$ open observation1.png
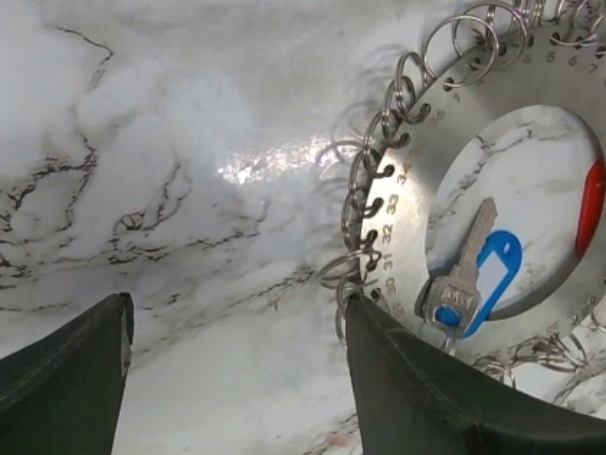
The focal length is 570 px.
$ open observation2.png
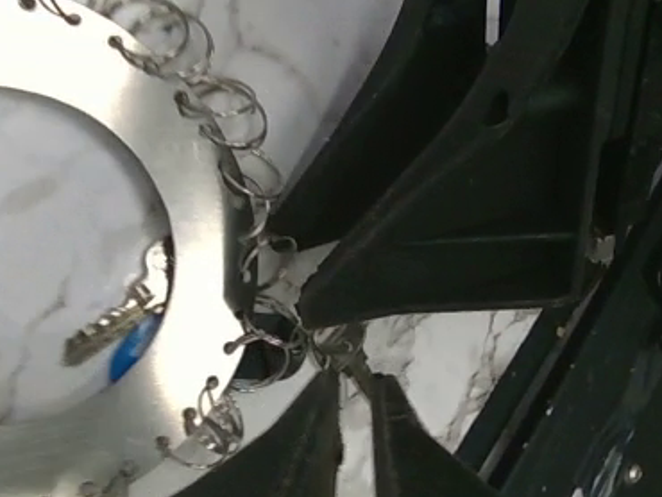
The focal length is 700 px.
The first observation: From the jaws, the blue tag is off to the right as seen in the photo.
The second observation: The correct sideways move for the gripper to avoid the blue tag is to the right.
